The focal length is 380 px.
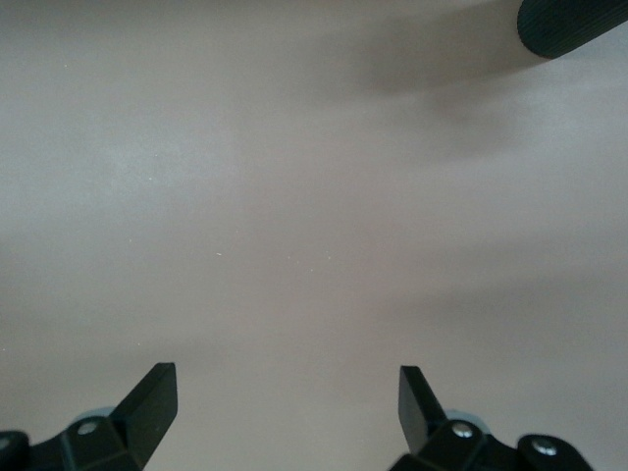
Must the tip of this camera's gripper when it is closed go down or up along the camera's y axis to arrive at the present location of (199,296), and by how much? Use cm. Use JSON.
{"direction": "down", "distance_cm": 2.9}

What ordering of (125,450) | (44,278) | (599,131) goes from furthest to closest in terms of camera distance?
(44,278) > (599,131) > (125,450)

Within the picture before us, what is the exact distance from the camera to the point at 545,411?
0.575m

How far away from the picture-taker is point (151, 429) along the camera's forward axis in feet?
0.421

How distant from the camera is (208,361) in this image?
57.5 centimetres

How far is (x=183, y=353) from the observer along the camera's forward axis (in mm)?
574

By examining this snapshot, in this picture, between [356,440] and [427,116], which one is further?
[356,440]

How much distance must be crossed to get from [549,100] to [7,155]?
0.760m

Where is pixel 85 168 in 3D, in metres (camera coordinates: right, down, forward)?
(-0.329, -0.098, 0.537)

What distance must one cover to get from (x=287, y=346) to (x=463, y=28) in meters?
0.506

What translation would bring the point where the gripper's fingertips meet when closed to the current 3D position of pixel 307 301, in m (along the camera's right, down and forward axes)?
(-0.002, 0.035, 0.394)

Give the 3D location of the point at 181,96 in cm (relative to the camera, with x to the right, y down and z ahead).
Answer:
(-18.6, -19.3, 52.0)

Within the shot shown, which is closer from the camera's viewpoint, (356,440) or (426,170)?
(426,170)

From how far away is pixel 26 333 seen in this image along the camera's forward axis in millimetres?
575

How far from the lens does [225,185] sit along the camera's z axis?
53.6cm

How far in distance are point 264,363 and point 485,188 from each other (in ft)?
1.344

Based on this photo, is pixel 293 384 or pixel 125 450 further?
pixel 293 384

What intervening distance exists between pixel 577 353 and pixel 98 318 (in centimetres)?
72.0

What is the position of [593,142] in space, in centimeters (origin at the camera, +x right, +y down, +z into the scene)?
(38.0, -13.0, 51.7)

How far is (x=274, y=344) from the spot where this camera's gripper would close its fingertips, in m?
0.421

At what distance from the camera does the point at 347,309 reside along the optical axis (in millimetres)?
558

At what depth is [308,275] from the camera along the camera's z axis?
552mm

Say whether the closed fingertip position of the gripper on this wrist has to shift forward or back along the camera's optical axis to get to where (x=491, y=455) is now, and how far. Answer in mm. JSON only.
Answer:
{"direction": "back", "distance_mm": 64}

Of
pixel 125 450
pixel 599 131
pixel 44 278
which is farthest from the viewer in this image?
pixel 44 278

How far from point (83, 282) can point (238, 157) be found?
29.9 cm

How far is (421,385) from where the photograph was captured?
129 mm

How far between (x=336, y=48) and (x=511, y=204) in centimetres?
32.4
